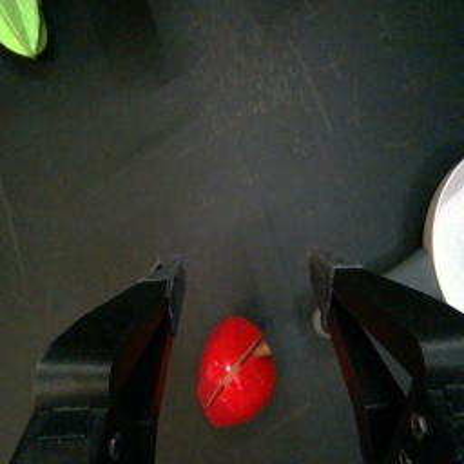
<question>If the green leaf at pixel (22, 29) drifted to the left in the image and the red egg-shaped toy didn't move, would the two get closer horizontally?
A) yes
B) no</question>
<answer>B</answer>
<question>Were the red egg-shaped toy and the green leaf swapped, would the camera then see the red egg-shaped toy to the left or right of the green leaf?
A) right
B) left</question>
<answer>B</answer>
